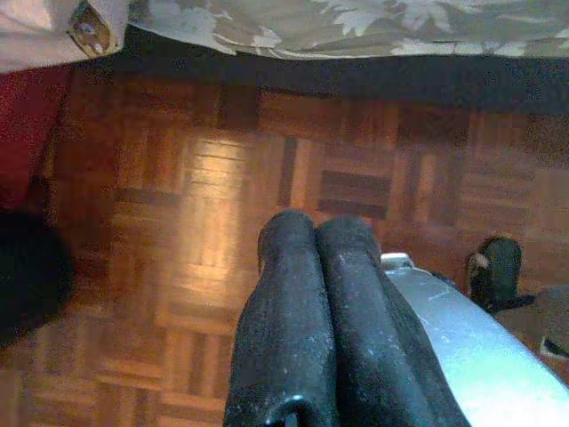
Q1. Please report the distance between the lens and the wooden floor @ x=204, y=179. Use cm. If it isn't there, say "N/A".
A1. 68.1

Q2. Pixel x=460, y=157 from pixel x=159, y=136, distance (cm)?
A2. 56.9

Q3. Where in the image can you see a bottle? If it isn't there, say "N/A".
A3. N/A

